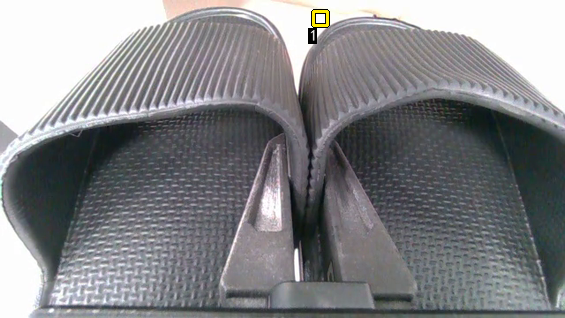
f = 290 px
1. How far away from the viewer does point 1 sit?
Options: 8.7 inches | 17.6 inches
17.6 inches
